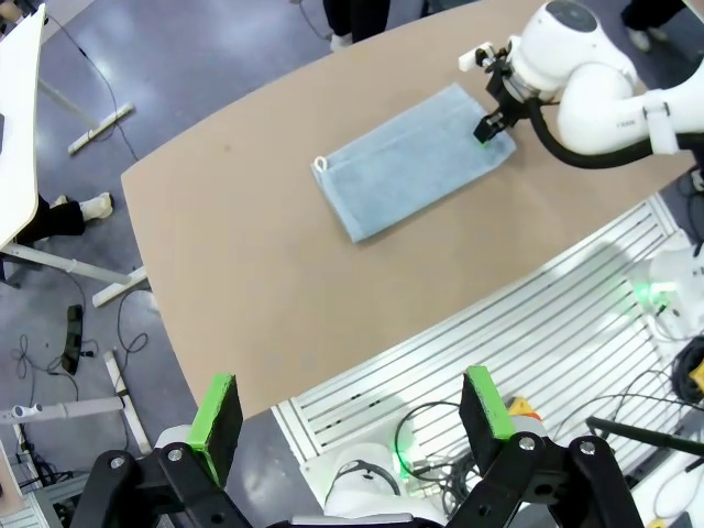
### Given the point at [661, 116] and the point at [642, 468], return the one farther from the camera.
The point at [642, 468].

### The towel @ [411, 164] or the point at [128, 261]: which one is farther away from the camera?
The point at [128, 261].

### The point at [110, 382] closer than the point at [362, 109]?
Nope.

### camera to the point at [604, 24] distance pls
Approximately 1691 mm.

